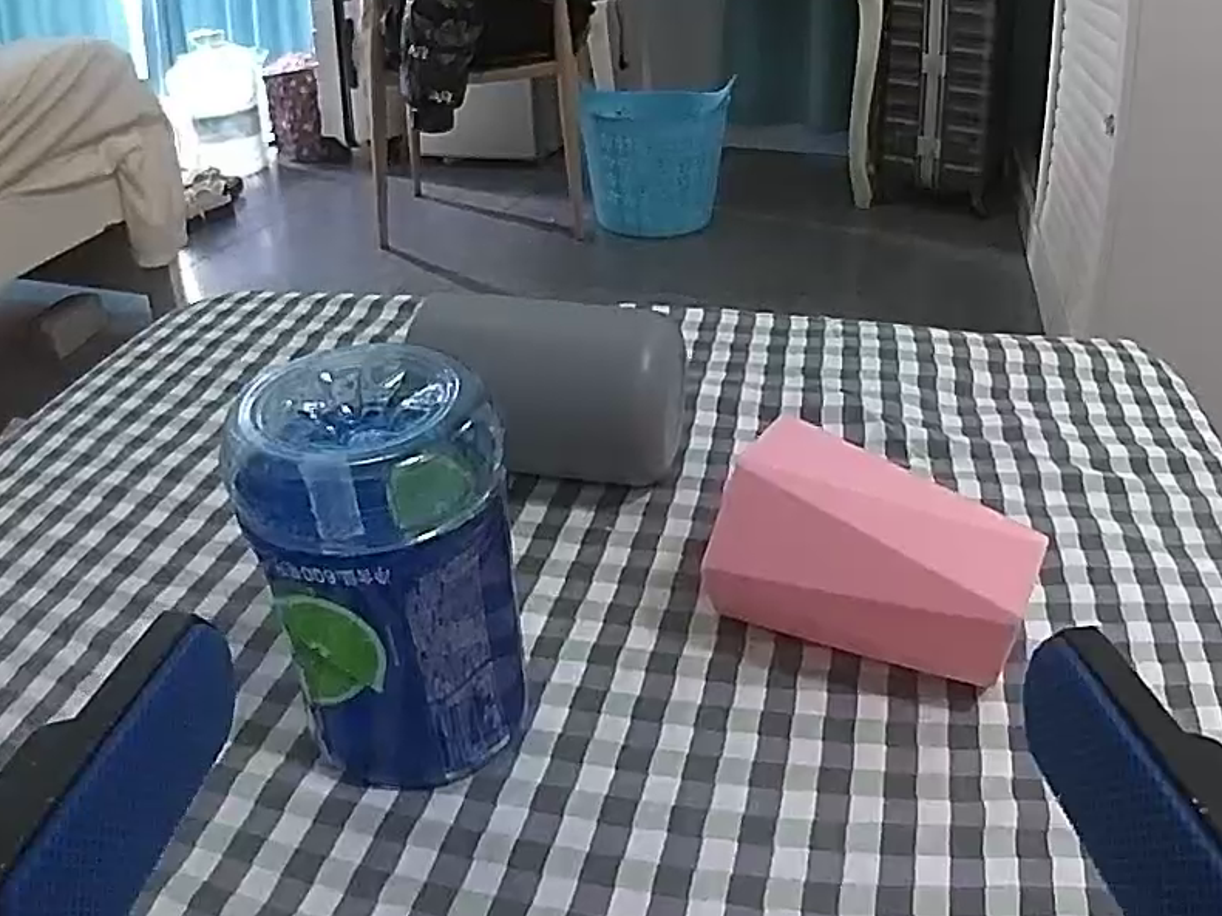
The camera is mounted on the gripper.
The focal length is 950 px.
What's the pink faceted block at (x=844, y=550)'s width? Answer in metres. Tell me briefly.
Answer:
Looks like 0.057 m.
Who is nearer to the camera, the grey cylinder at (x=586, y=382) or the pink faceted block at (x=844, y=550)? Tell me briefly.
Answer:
The pink faceted block is closer.
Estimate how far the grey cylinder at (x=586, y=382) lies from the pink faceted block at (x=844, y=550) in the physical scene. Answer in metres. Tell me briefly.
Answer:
Roughly 0.123 m.
